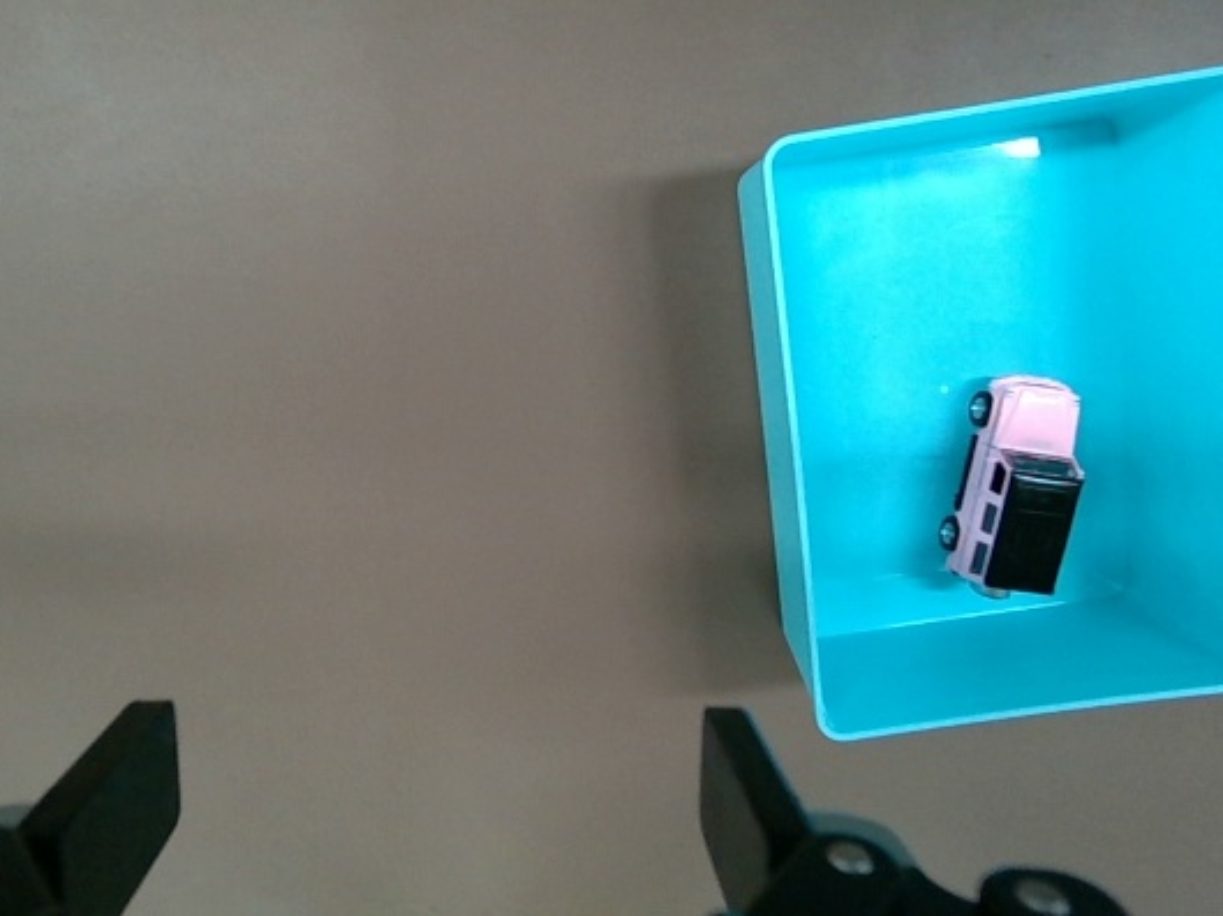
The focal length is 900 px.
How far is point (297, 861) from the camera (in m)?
0.615
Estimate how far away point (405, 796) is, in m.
0.604
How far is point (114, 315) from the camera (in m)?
0.552
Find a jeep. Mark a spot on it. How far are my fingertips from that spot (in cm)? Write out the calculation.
Where the fingertips would meet: pixel (448, 727), depth ≈ 16.4 cm
Jeep: pixel (1009, 491), depth ≈ 50.9 cm
Ahead = object depth - fingertip depth = 50.9 - 16.4 = 34.5 cm
Right of the fingertips ≈ 29.8 cm
Down from the fingertips ≈ -0.8 cm
Straight-line distance = √(ahead² + right² + down²) = √(34.5² + 29.8² + (-0.8)²) = 45.6 cm
